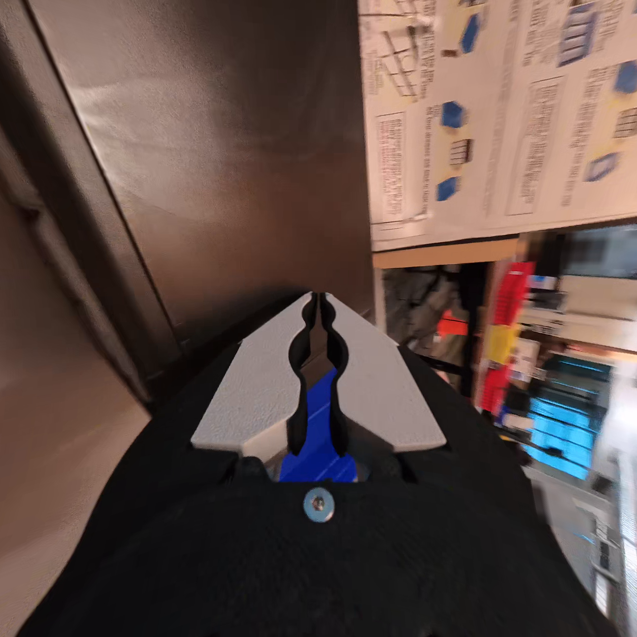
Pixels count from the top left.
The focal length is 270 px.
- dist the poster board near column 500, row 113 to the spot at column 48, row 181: 385 mm
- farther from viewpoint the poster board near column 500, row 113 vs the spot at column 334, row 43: the poster board near column 500, row 113
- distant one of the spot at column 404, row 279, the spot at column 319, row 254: the spot at column 404, row 279
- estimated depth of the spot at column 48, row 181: 74 mm
